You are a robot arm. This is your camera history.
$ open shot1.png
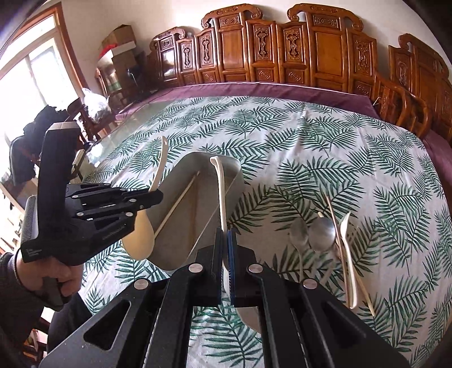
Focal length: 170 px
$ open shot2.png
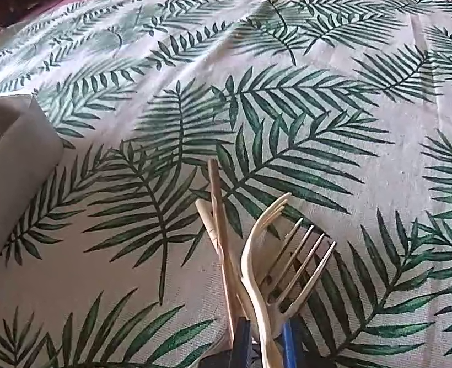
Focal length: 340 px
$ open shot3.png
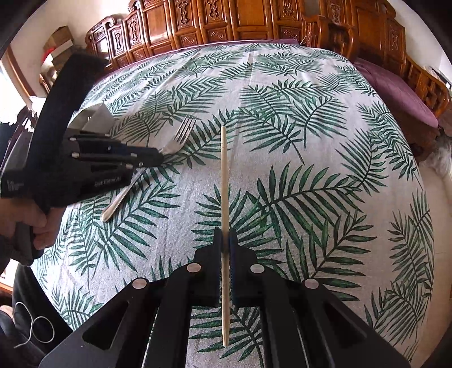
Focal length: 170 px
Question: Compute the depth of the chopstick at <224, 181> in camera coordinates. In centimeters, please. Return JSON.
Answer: {"answer_cm": 15.2}

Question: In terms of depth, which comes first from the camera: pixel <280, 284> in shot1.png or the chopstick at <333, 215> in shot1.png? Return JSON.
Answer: {"answer": "pixel <280, 284> in shot1.png"}

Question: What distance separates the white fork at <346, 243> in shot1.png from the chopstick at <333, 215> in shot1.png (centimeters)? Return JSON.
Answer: {"answer_cm": 5.6}

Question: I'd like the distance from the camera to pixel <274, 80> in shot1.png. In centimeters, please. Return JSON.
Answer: {"answer_cm": 101.5}

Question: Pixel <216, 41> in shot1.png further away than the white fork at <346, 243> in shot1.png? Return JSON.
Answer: {"answer": true}

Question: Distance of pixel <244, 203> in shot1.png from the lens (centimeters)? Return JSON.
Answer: {"answer_cm": 29.5}

